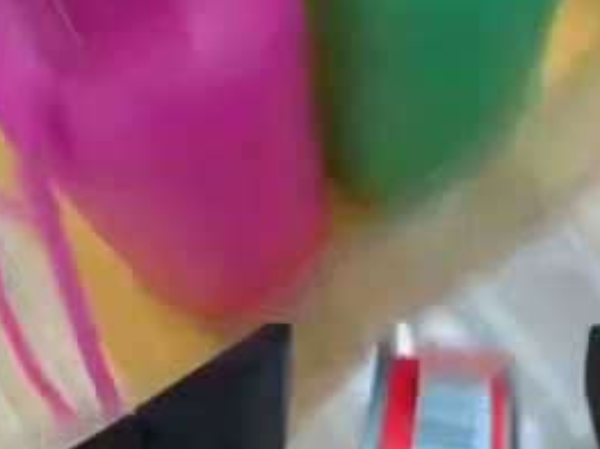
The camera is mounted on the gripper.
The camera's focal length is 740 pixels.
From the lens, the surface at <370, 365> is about 24.9 centimetres away.
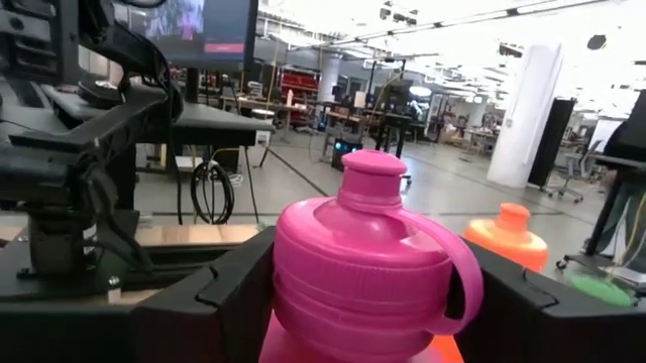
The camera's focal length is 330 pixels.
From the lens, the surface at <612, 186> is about 268.5 centimetres away.
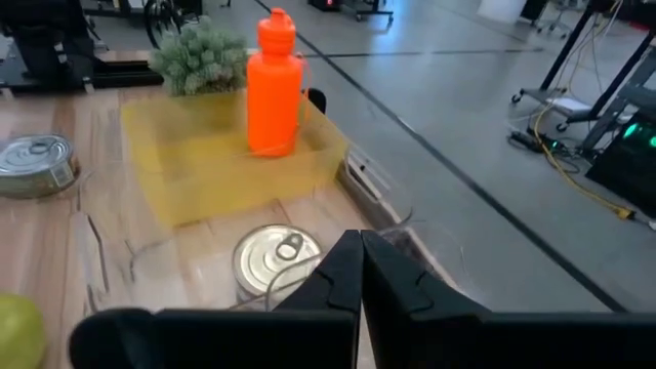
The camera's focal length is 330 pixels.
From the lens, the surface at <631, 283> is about 158.1 centimetres away.
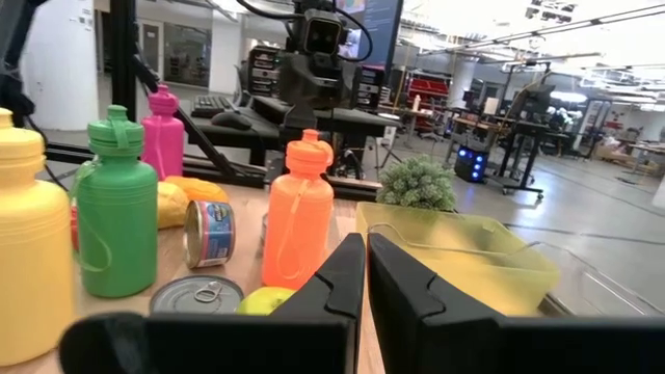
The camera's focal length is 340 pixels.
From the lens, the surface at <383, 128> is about 126.3 centimetres away.
